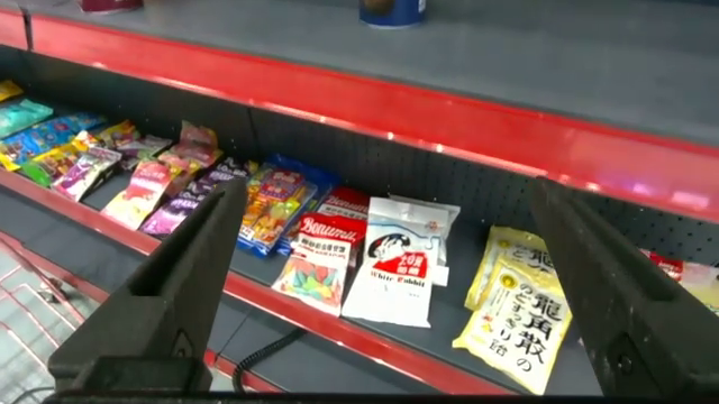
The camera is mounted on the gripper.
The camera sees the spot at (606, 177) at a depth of 23.5 cm.
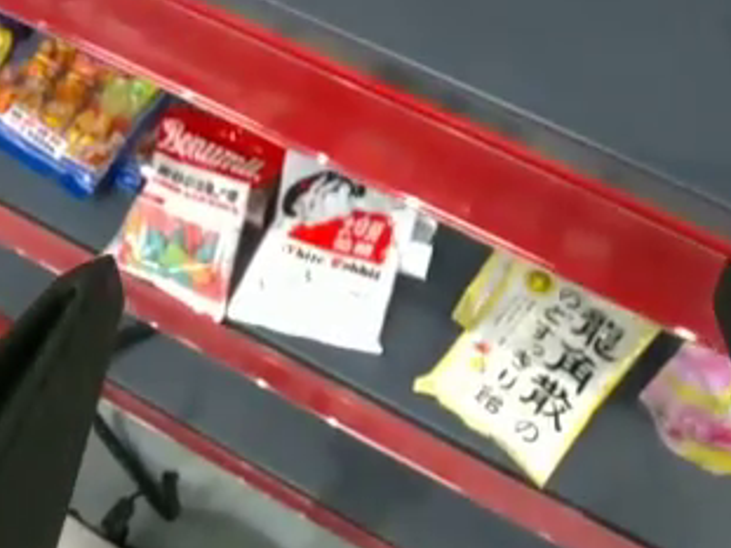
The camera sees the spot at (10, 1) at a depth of 32.3 cm.
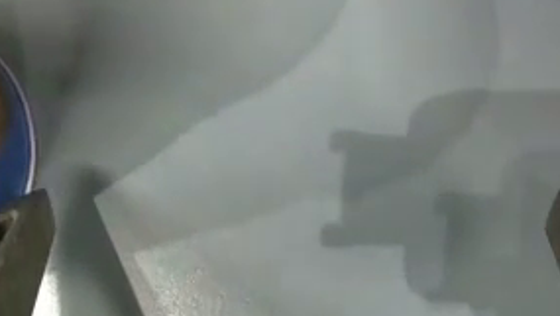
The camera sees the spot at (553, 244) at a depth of 13.2 cm.
